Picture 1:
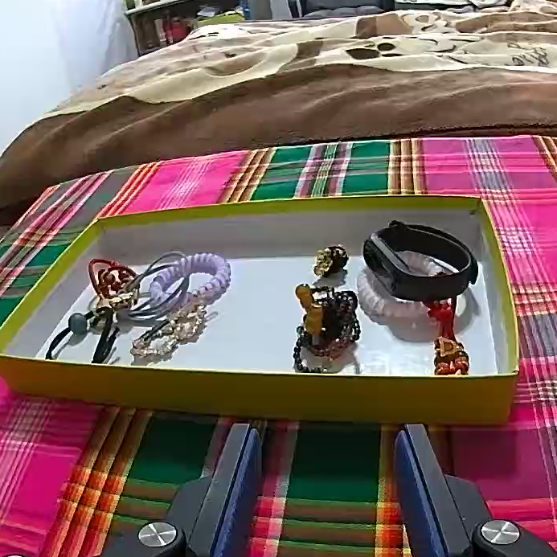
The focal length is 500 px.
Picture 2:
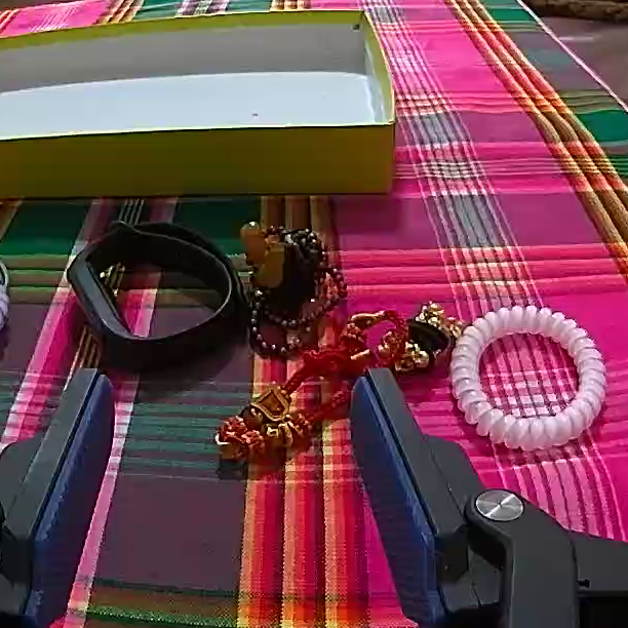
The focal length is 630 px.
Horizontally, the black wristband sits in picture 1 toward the right.
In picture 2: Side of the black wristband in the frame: left.
